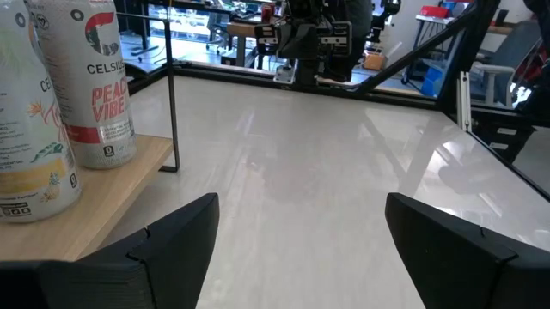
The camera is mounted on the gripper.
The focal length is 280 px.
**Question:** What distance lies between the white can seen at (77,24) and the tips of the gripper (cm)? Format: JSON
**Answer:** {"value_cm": 21.9}

